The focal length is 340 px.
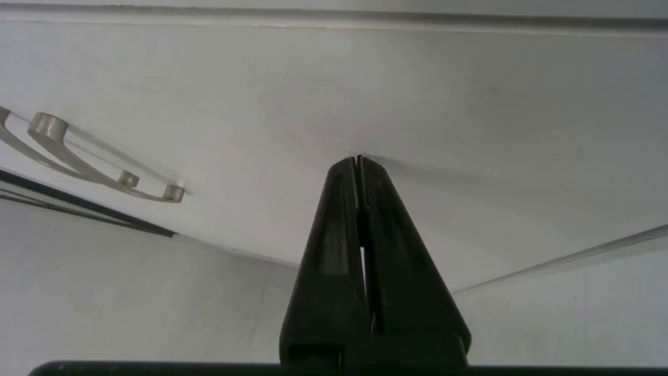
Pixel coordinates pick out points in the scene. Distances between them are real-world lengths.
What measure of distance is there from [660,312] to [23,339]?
163.8 centimetres

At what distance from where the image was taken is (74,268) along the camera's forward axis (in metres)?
1.047

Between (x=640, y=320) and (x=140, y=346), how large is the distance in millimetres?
1182

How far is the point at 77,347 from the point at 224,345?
0.465 metres

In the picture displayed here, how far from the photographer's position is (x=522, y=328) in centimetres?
72.9

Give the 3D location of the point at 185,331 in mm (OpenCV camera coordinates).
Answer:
(-385, 387, 899)

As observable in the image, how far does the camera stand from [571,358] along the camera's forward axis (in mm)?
698

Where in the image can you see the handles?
(86, 167)

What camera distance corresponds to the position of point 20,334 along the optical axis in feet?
3.370

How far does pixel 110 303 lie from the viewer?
0.980m

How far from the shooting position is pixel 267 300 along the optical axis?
34.06 inches

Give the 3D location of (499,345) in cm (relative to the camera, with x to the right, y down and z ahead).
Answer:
(36.6, 34.5, 72.9)

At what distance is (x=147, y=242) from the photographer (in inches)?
39.73

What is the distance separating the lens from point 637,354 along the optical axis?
67.0 cm

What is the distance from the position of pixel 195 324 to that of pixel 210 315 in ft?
0.151
